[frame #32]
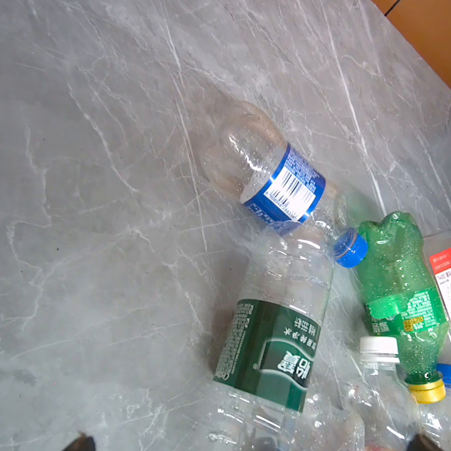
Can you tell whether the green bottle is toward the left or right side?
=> right
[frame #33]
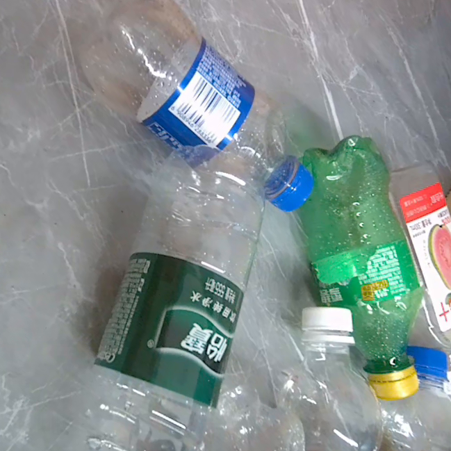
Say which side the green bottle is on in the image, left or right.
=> right
